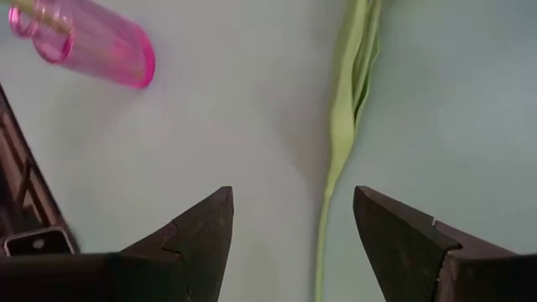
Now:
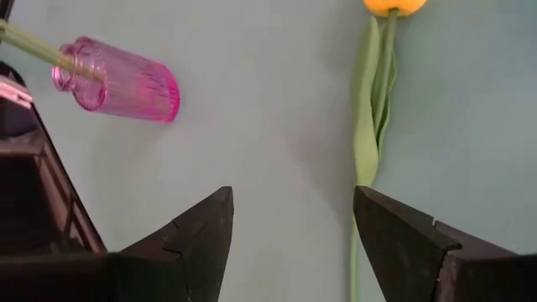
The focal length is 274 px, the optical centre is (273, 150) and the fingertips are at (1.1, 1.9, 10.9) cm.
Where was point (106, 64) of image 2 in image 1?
[74, 15]
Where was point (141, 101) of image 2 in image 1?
[111, 59]
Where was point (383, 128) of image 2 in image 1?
[362, 105]
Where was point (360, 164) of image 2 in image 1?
[336, 142]
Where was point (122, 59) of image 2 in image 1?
[92, 13]
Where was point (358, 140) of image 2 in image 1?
[336, 114]
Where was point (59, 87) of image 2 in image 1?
[17, 33]
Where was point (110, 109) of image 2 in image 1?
[75, 64]
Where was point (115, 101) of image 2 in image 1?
[81, 57]
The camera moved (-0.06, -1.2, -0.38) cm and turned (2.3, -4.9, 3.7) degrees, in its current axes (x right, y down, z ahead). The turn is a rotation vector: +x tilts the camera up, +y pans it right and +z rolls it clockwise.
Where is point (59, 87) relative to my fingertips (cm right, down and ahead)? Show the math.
Match in image 1: (17, 33)
Lens distortion: small
Without the rotation = (17, 33) rotated by (-2.3, 4.9, -3.7) degrees = (55, 68)
Disparity in y = 68 - 87 = -19 px
Pixels from centre = 68 - 150 = -82 px
Depth = (focal length * move down - pixels from centre * move ahead) / disparity = (274 * (-1.2) - (-82) * (-0.38)) / (-19) = (-328.8 - 31.16) / (-19) = -359.96 / (-19) = 18.9 cm
Right of the camera: about -15.0 cm
Down from the camera: about -4.4 cm
Offset = (right, down, depth) - fingertips = (-15.0, -4.4, 18.9) - (1.1, 1.9, 10.9) = (-16.1, -6.3, 8.0) cm
Between the fingers? no
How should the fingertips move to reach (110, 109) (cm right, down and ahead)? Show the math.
Match in image 1: (75, 64)
Lens distortion: small
Without the rotation = (75, 64) rotated by (-2.3, 4.9, -3.7) degrees = (106, 92)
Disparity in y = 92 - 109 = -17 px
Pixels from centre = 92 - 150 = -58 px
Depth = (focal length * move down - pixels from centre * move ahead) / disparity = (274 * (-1.2) - (-58) * (-0.38)) / (-17) = (-328.8 - 22.04) / (-17) = -350.84 / (-17) = 20.6 cm
Right of the camera = (x - centre x) * depth / focal length = (110 - 273) * 20.6 / 274 = -12.3 cm
Down from the camera = (y - centre y) * depth / focal length = (109 - 150) * 20.6 / 274 = -3.1 cm
Offset = (right, down, depth) - fingertips = (-12.3, -3.1, 20.6) - (1.1, 1.9, 10.9) = (-13.4, -5.0, 9.7) cm
Between the fingers? no
